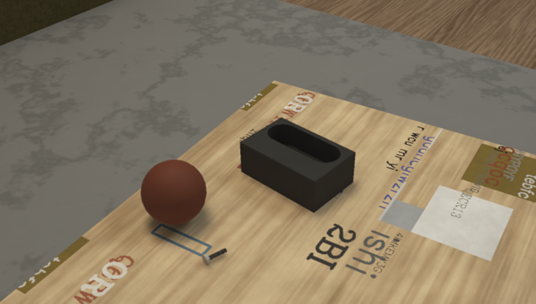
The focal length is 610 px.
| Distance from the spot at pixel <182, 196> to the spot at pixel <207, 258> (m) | 0.055 |
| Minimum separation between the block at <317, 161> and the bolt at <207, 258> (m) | 0.088 |
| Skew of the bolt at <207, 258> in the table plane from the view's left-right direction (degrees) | 35 |
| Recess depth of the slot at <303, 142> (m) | 0.024 |
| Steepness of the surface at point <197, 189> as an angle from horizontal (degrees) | 64 |
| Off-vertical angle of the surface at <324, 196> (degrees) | 0 |
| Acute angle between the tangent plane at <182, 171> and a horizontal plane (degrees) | 23 |
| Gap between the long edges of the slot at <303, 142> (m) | 0.030 |
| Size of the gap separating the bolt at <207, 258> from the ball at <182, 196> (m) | 0.037 |
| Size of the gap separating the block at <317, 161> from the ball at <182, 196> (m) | 0.057 |
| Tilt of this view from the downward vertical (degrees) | 55 |
